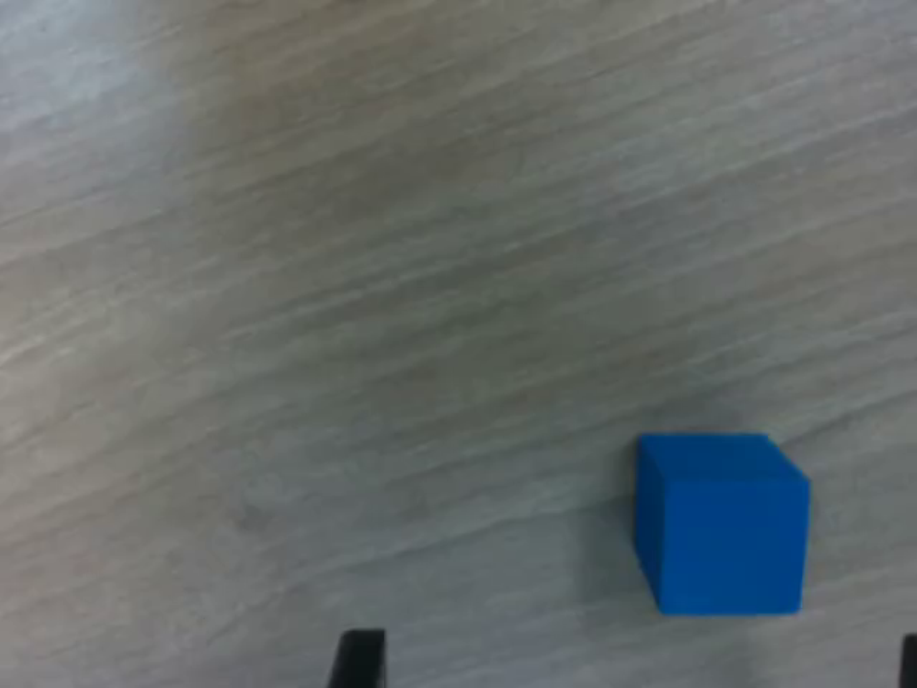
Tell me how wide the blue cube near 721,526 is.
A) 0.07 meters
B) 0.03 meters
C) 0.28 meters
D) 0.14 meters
B)
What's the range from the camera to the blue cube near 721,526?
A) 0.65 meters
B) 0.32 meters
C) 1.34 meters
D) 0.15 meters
D)
